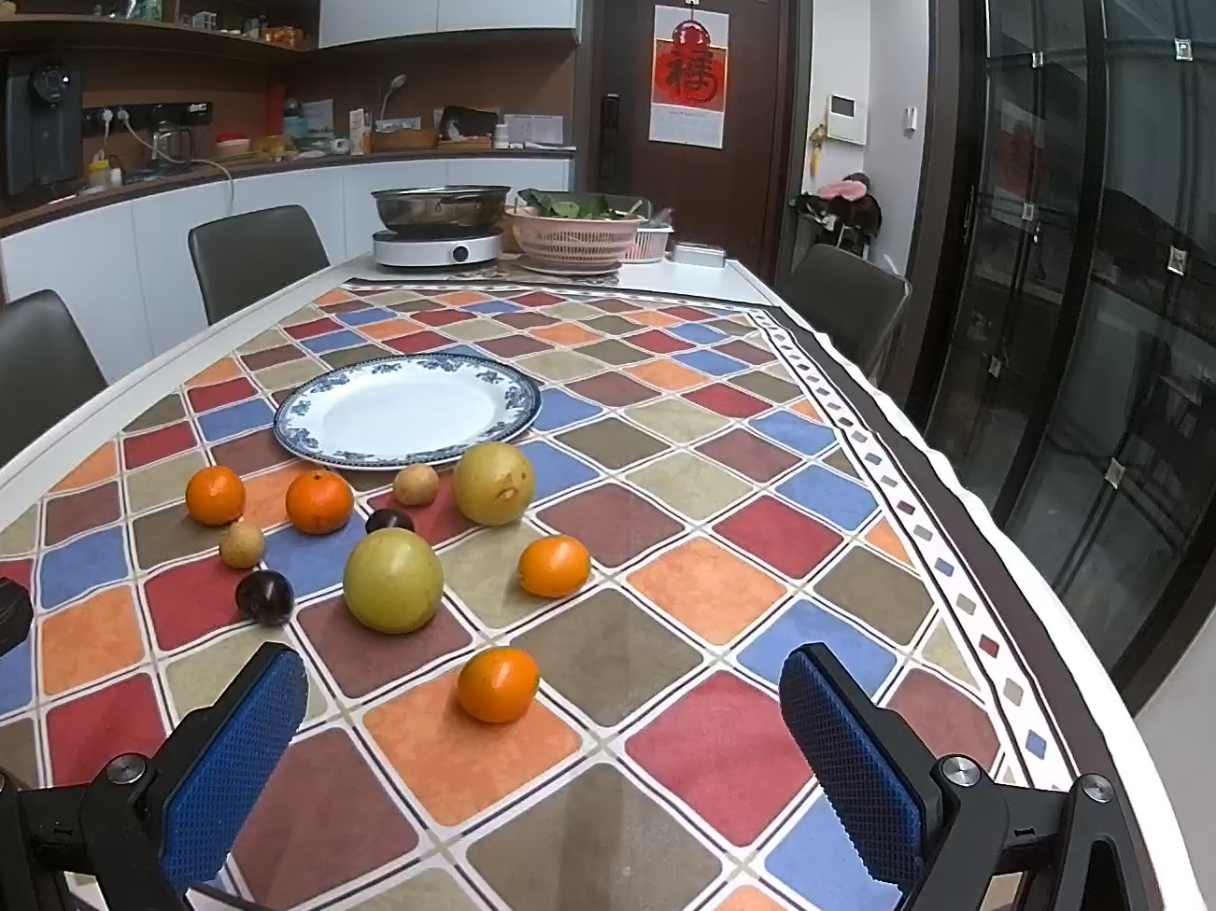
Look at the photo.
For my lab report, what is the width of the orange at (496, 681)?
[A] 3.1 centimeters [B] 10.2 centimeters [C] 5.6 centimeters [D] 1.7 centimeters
[A]
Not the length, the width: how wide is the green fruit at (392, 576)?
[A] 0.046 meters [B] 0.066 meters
[A]
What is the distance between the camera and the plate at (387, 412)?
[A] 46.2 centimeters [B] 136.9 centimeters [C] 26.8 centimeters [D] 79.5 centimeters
[A]
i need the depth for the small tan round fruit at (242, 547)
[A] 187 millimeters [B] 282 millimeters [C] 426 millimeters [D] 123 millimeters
[B]
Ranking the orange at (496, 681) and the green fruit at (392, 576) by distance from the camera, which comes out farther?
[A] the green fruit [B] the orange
[A]
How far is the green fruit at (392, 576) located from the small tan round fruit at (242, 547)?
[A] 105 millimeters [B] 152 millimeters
[A]
